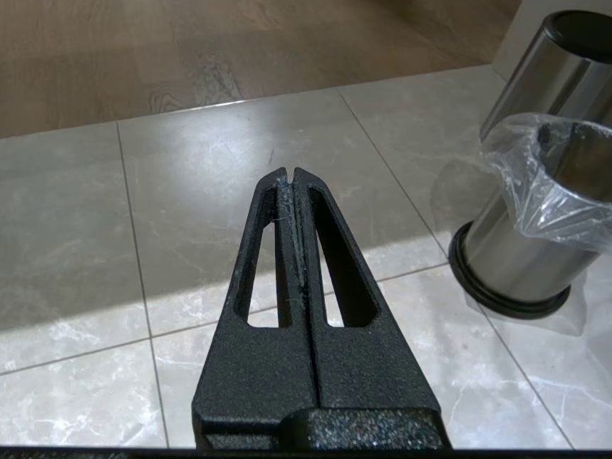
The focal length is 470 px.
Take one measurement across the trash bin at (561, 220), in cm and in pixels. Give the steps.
True size ≈ 35.9 cm
Opposite edges: (531, 318), (593, 122)
Apparent size = √((593 - 531)² + (318 - 122)²) = 206 px
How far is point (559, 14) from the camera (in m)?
0.986
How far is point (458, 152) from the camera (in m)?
1.161
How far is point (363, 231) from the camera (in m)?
0.987
